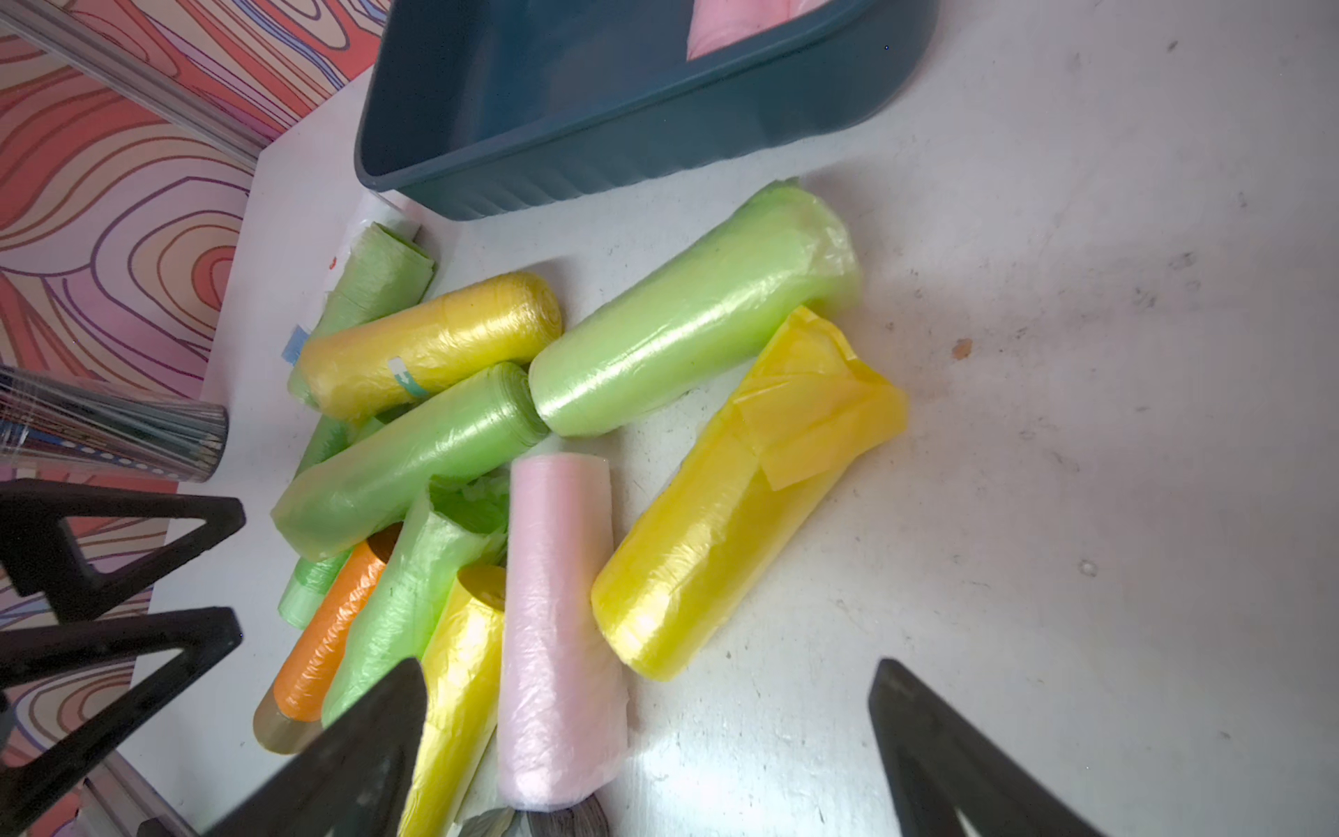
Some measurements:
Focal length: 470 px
If the pink roll at <565, 687> rolls and bumps the yellow roll at <811, 408>, does the yellow roll at <811, 408> get pushed left or right as the camera sees it? Right.
Splitting the image with a vertical line between the yellow roll at <811, 408> and the pink roll at <565, 687>, is the yellow roll at <811, 408> in the right or left part? Right.
